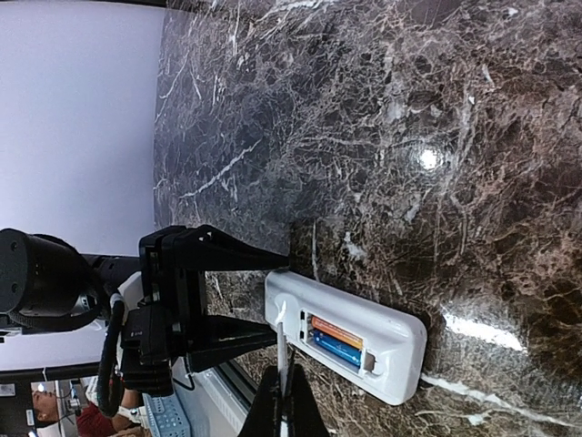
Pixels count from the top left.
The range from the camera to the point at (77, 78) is 614 millimeters.
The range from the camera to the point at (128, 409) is 1101 millimeters.
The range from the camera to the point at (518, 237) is 97 millimeters.
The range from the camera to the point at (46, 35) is 546 millimeters.
